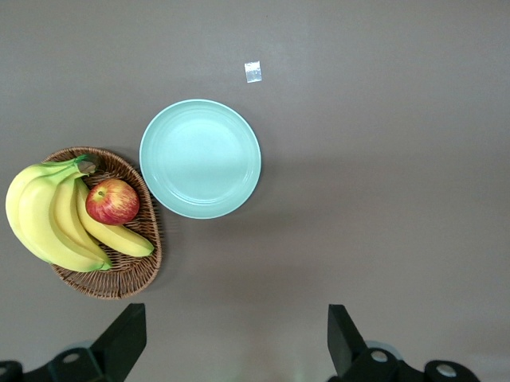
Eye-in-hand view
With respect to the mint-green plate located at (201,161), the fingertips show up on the right side of the frame.
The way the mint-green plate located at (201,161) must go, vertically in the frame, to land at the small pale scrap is up.
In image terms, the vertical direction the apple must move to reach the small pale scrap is up.
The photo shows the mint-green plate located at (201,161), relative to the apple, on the right.
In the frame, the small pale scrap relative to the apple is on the right.
